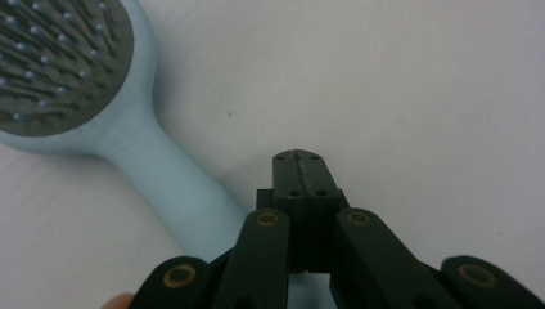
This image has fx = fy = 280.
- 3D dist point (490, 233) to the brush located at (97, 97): 6.6 in.
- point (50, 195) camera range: 4.5 in.
